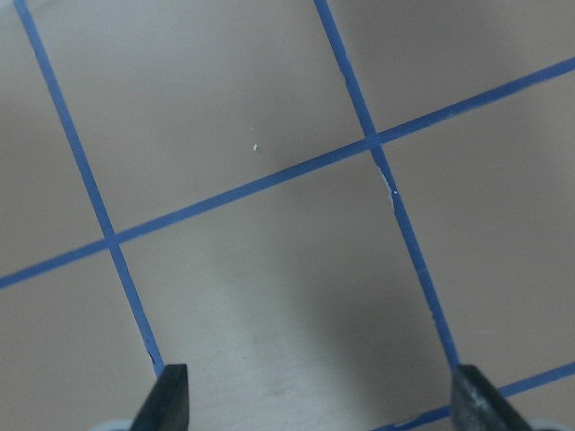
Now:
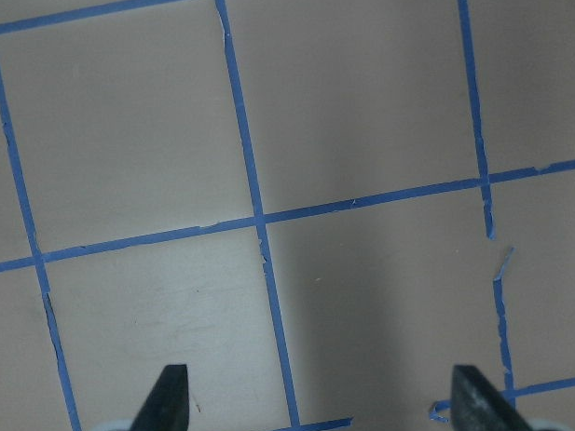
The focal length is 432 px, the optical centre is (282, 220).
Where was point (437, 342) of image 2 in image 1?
out of view
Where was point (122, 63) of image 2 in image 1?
[273, 248]
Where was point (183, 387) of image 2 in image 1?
on the gripper
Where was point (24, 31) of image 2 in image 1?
[153, 232]
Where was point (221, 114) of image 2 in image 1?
[401, 285]
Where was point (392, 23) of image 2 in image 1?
out of view
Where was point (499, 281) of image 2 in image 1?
out of view
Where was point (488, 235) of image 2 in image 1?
out of view
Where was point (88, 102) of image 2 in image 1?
[240, 300]
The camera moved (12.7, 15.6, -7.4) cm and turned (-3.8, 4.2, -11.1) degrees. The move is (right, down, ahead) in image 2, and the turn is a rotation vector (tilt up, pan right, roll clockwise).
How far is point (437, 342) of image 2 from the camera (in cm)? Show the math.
In image 1: out of view, so can't triangulate
Depth by eye: about 47.6 cm
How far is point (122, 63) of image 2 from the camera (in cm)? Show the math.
In image 1: (273, 248)
Lens distortion: small
With the camera's turn undone = (273, 248) rotated by (3.8, -4.2, 11.1) degrees = (239, 214)
Shift in y = 214 - 63 = 151 px
Pixels from centre = 214 - 220 = -6 px
Depth = (focal length * move down - pixels from centre * move ahead) / shift = (432 * 15.6 - (-6) * (-7.4)) / 151 = (6739.2 - 44.4) / 151 = 6694.8 / 151 = 44.3 cm
